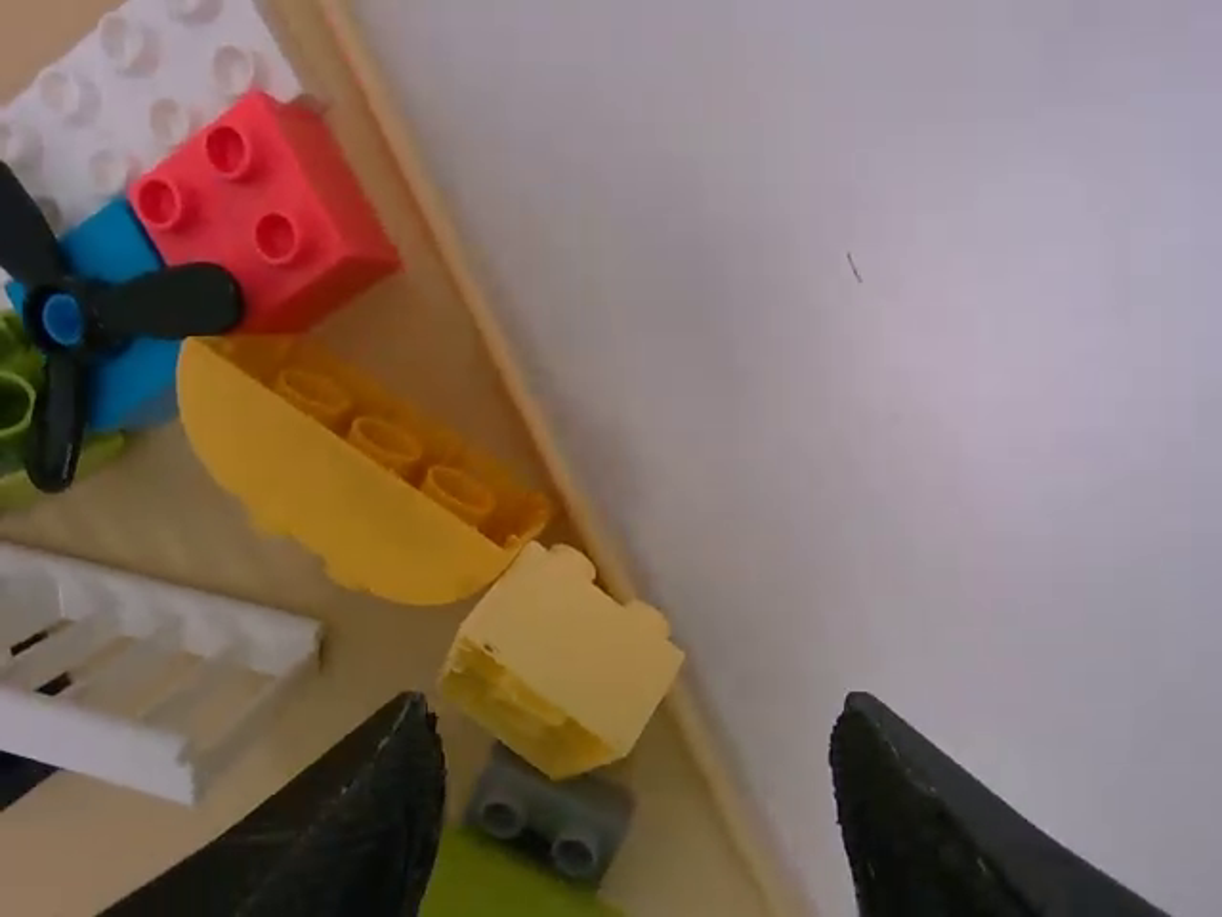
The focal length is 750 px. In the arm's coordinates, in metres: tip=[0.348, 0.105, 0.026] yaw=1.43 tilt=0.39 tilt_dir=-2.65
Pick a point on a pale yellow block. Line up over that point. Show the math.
Pale yellow block: at (569, 660)
Going straight down, the gripper lands at: (672, 651)
Error right in the image ~ -0.014 m
Error up in the image ~ 0.000 m
Image right, in the arm's axes = (cos(yaw), sin(yaw)) = (cos(1.43), sin(1.43)) = (0.140, 0.990)
Image up, in the arm's axes = (-sin(yaw), cos(yaw)) = (-0.990, 0.140)
Move = error right * image right + error up * image up = -0.014 * (0.140, 0.990) + 0.000 * (-0.990, 0.140) = (-0.002, -0.014) m
Target = tip + move = (0.348, 0.105) + (-0.002, -0.014) = (0.346, 0.091) m
Length of the move = sqrt((-0.002)**2 + (-0.014)**2) = 0.014 m
Lined up to begin with (within 0.02 m)? 0.014 < 0.02, so yes
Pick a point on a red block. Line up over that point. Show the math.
Red block: at (270, 213)
Going straight down, the gripper lands at: (672, 651)
Error right in the image ~ -0.067 m
Error up in the image ~ 0.071 m
Image right, in the arm's axes = (cos(yaw), sin(yaw)) = (cos(1.43), sin(1.43)) = (0.140, 0.990)
Image up, in the arm's axes = (-sin(yaw), cos(yaw)) = (-0.990, 0.140)
Move = error right * image right + error up * image up = -0.067 * (0.140, 0.990) + 0.071 * (-0.990, 0.140) = (-0.080, -0.056) m
Target = tip + move = (0.348, 0.105) + (-0.080, -0.056) = (0.268, 0.049) m
Length of the move = sqrt((-0.080)**2 + (-0.056)**2) = 0.098 m
Lined up to begin with (within 0.02 m)? 0.098 >= 0.02, so no
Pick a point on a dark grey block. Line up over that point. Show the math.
Dark grey block: at (548, 812)
Going straight down, the gripper lands at: (672, 651)
Error right in the image ~ -0.025 m
Error up in the image ~ -0.039 m
Image right, in the arm's axes = (cos(yaw), sin(yaw)) = (cos(1.43), sin(1.43)) = (0.140, 0.990)
Image up, in the arm's axes = (-sin(yaw), cos(yaw)) = (-0.990, 0.140)
Move = error right * image right + error up * image up = -0.025 * (0.140, 0.990) + (-0.039) * (-0.990, 0.140) = (0.035, -0.030) m
Target = tip + move = (0.348, 0.105) + (0.035, -0.030) = (0.383, 0.075) m
Length of the move = sqrt(0.035**2 + (-0.030)**2) = 0.046 m
Lined up to begin with (within 0.02 m)? 0.046 >= 0.02, so no
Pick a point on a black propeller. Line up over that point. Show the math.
Black propeller: at (144, 308)
Going straight down, the gripper lands at: (672, 651)
Error right in the image ~ -0.090 m
Error up in the image ~ 0.057 m
Image right, in the arm's axes = (cos(yaw), sin(yaw)) = (cos(1.43), sin(1.43)) = (0.140, 0.990)
Image up, in the arm's axes = (-sin(yaw), cos(yaw)) = (-0.990, 0.140)
Move = error right * image right + error up * image up = -0.090 * (0.140, 0.990) + 0.057 * (-0.990, 0.140) = (-0.069, -0.081) m
Target = tip + move = (0.348, 0.105) + (-0.069, -0.081) = (0.279, 0.024) m
Length of the move = sqrt((-0.069)**2 + (-0.081)**2) = 0.106 m
Lined up to begin with (within 0.02 m)? 0.106 >= 0.02, so no
